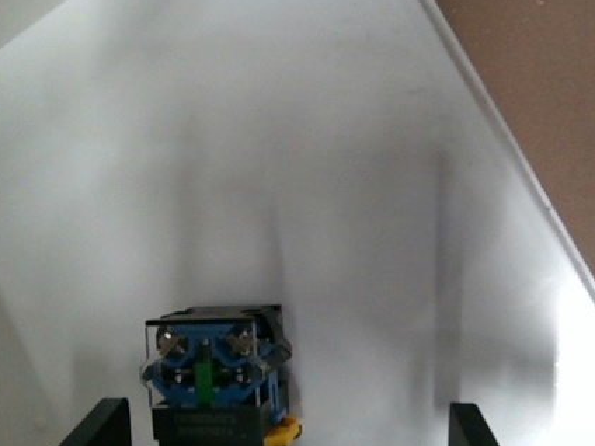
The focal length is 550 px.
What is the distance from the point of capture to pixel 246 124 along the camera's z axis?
175 mm

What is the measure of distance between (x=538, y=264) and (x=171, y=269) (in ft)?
0.380

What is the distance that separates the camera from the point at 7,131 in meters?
0.197

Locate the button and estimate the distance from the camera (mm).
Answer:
[215, 420], 151 mm

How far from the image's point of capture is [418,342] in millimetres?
164

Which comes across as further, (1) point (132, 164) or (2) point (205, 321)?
(1) point (132, 164)

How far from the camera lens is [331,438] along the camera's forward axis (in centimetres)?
17.3

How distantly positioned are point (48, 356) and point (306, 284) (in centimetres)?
9.9

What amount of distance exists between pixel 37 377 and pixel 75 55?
11.5 centimetres

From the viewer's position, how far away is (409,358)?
0.165m

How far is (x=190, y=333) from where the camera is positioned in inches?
6.12

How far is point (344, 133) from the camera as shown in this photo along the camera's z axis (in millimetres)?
167

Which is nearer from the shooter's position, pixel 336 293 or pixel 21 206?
pixel 336 293

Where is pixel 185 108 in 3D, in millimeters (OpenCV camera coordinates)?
(-36, -37, 180)

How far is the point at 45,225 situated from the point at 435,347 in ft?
0.456

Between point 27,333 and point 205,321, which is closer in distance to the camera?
point 205,321

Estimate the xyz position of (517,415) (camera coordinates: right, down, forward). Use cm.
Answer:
(6.5, 5.8, 15.8)

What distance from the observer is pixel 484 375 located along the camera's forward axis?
0.524 feet
